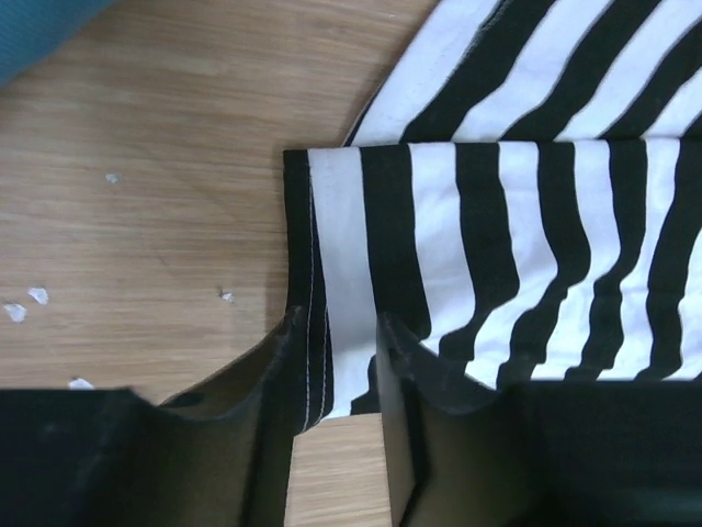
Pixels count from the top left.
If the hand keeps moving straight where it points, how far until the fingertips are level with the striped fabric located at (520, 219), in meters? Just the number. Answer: 0.051
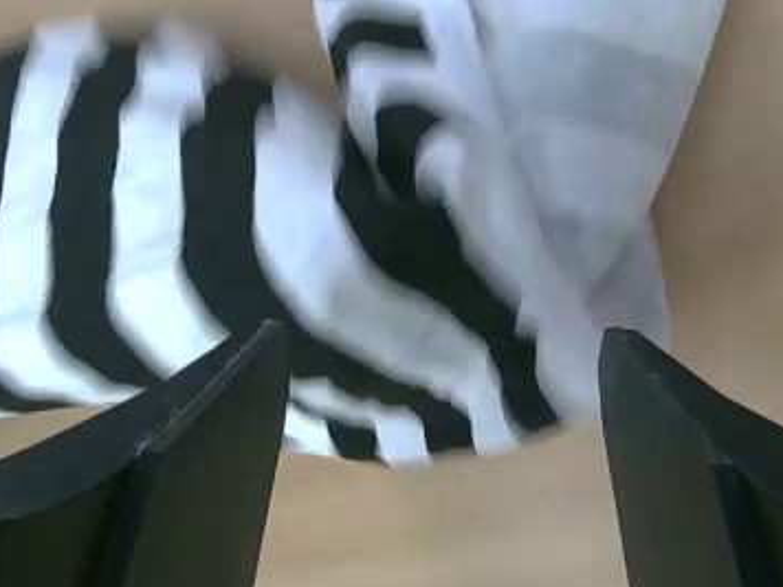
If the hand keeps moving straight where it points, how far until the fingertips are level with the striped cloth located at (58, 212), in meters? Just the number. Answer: 0.072
